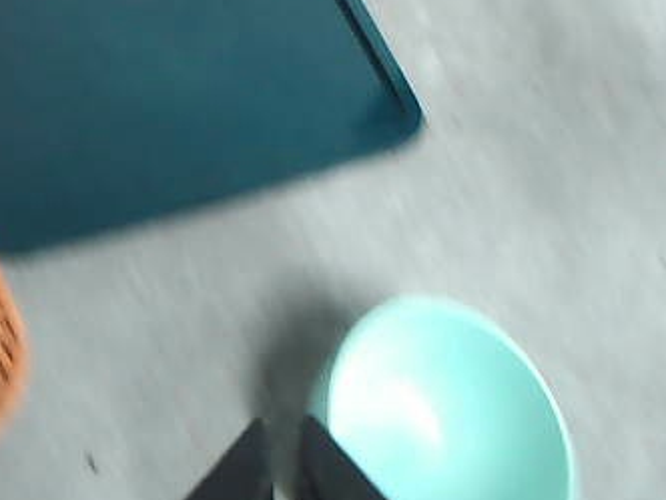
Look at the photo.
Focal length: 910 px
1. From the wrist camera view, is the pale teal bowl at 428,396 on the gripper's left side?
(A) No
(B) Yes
(A)
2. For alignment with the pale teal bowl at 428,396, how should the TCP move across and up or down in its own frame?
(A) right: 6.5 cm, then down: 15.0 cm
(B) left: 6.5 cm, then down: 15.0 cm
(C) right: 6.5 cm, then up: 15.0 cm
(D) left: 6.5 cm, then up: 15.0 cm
(A)
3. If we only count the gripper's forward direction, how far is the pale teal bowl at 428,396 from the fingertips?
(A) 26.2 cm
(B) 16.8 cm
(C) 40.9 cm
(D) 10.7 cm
(A)
